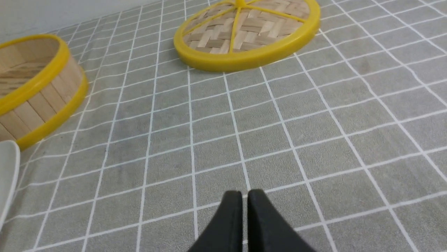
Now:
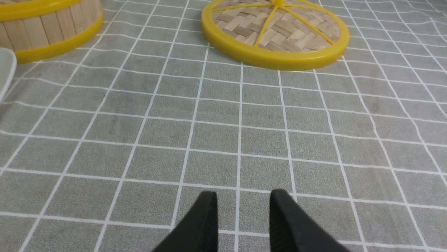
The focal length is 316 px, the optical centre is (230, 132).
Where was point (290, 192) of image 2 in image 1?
[302, 181]
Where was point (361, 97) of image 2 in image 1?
[348, 63]
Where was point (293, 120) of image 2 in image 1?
[287, 110]
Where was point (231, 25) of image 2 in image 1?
[202, 42]
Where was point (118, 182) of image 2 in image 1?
[137, 227]
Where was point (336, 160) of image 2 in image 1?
[339, 133]
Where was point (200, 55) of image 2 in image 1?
[183, 80]
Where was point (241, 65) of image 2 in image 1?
[224, 75]
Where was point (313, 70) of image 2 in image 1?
[294, 54]
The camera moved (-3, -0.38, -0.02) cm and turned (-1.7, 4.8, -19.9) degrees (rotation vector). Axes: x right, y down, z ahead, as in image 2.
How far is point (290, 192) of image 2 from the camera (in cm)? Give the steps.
In image 1: (302, 181)
Lens distortion: small
Without the rotation = (302, 181) rotated by (1.7, -4.8, 19.9) degrees = (256, 188)
Parallax in x = 256 - 290 = -34 px
Pixels from centre = 256 - 230 = 26 px
Depth = (focal length × move right - pixels from centre × move ahead) / parallax = (316 × (-3) - 26 × (-0.02)) / (-34) = (-948 - (-0.52)) / (-34) = -947.48 / (-34) = 27.9 cm
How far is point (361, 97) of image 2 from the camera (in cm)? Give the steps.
In image 1: (348, 63)
Lens distortion: small
Without the rotation = (348, 63) rotated by (1.7, -4.8, 19.9) degrees = (337, 94)
Parallax in x = 337 - 361 = -24 px
Pixels from centre = 337 - 230 = 107 px
Depth = (focal length × move right - pixels from centre × move ahead) / parallax = (316 × (-3) - 107 × (-0.02)) / (-24) = (-948 - (-2.14)) / (-24) = -945.86 / (-24) = 39.4 cm
